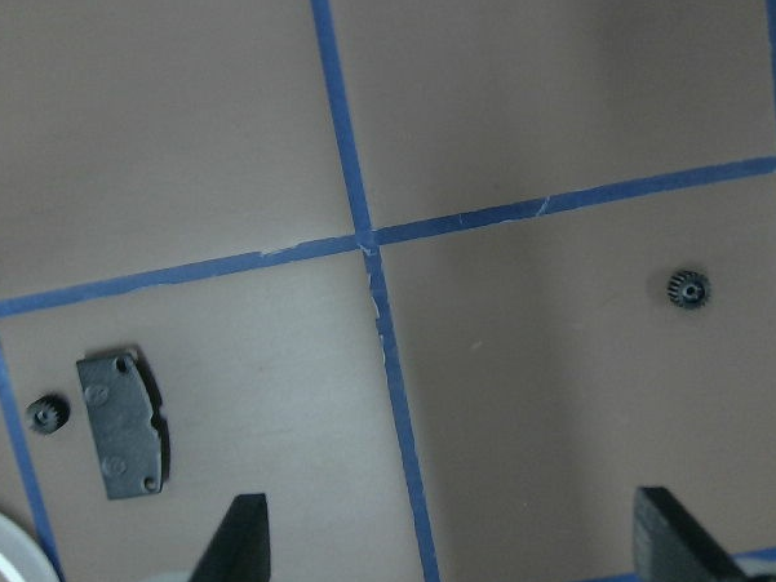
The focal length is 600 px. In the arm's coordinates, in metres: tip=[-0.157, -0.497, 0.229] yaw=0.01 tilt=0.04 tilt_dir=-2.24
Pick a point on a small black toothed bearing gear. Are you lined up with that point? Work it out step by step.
Small black toothed bearing gear: at (687, 289)
Where the gripper would land: (431, 335)
Error right in the image ≈ 0.149 m
Error up in the image ≈ 0.026 m
Image right, in the arm's axes = (cos(yaw), sin(yaw)) = (cos(0.01), sin(0.01)) = (1.000, 0.010)
Image up, in the arm's axes = (-sin(yaw), cos(yaw)) = (-0.010, 1.000)
Move = error right × image right + error up × image up = 0.149 × (1.000, 0.010) + 0.026 × (-0.010, 1.000) = (0.149, 0.027) m
Goal = tip + move = (-0.157, -0.497) + (0.149, 0.027) = (-0.008, -0.470) m
Distance to move = √(0.149² + 0.027²) = 0.151 m
Lined up (within 0.02 m)? 0.151 ≥ 0.02, so no
